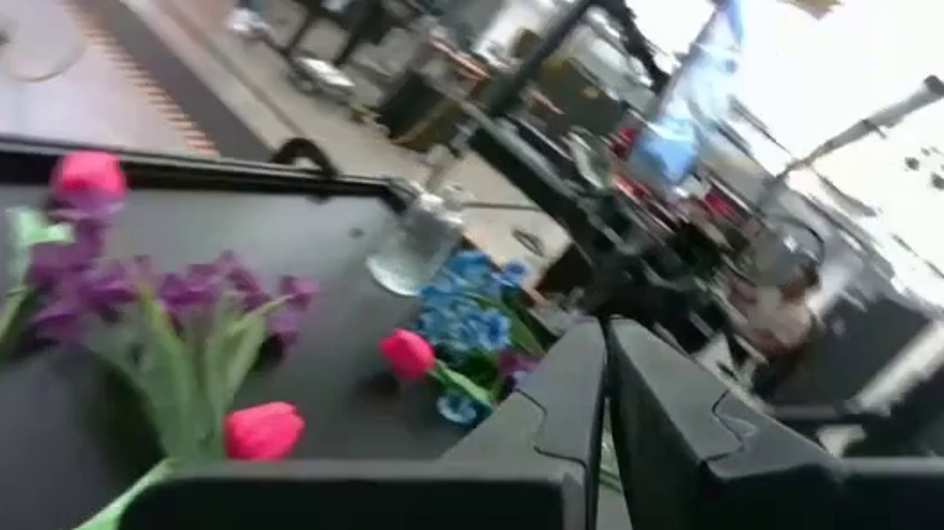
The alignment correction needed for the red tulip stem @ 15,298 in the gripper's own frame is 29.8cm to the left and 7.8cm down.
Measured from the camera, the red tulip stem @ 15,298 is 30.5cm away.
